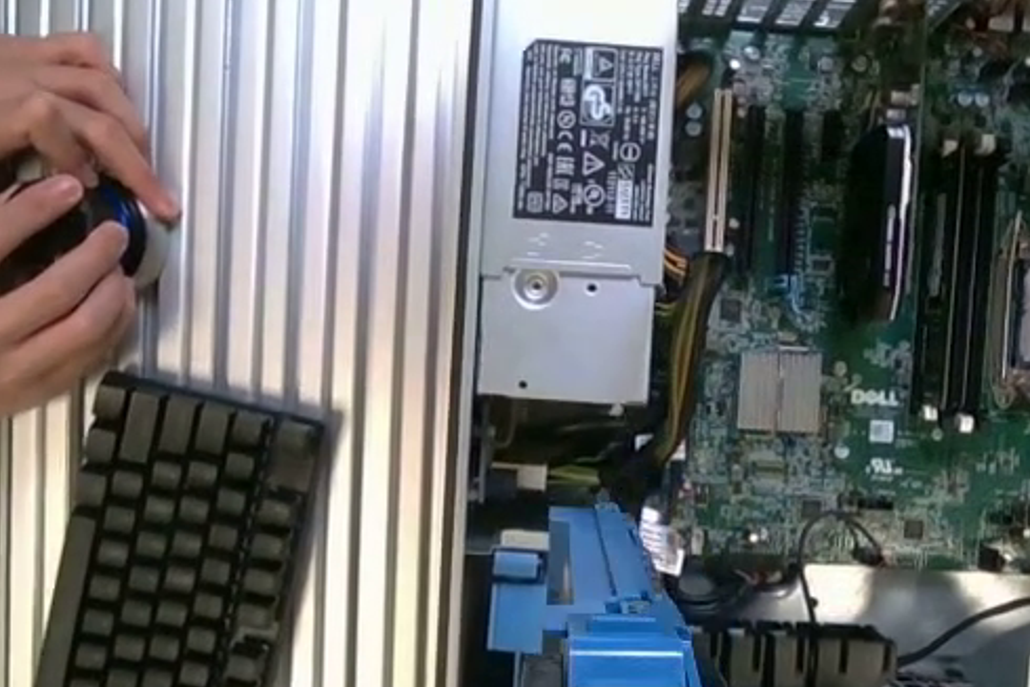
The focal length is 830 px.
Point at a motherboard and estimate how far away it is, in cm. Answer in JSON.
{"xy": [986, 379], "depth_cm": 45.3}
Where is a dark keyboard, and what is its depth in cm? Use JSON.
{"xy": [192, 494], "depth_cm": 44.1}
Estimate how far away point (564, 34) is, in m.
0.296
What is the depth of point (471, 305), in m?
0.297
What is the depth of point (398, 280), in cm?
47.1
